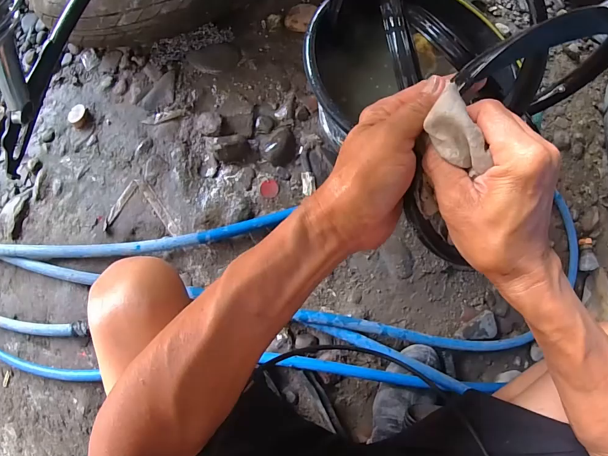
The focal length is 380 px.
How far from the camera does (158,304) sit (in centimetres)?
25.4

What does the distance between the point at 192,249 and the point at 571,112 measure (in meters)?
0.804

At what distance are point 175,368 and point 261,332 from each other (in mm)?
60

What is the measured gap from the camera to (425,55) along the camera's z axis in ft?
1.485

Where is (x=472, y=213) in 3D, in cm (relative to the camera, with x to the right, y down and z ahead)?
(9.6, -0.9, 20.0)

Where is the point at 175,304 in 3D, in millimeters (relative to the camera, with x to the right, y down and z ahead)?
(-98, 53, 264)

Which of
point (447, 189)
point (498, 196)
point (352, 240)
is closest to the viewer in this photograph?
point (498, 196)

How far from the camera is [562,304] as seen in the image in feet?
0.651

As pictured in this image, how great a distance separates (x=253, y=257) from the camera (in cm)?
22.7

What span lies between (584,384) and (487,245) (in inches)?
5.63

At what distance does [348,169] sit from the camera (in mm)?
219

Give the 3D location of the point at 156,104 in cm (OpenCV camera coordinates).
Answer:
(-25.5, -20.0, 56.9)

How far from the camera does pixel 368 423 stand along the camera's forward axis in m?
0.558

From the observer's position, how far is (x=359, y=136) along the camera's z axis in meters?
0.223

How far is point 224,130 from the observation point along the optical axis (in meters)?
0.564

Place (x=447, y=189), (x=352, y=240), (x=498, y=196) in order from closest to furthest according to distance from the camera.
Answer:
(x=498, y=196), (x=447, y=189), (x=352, y=240)

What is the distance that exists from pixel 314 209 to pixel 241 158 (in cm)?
37.8

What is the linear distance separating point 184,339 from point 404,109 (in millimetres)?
194

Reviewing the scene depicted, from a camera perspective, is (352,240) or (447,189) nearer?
(447,189)

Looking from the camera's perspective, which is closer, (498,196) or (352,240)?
(498,196)

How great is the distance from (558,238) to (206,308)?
69.8 cm

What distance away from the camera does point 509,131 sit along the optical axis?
0.184 meters
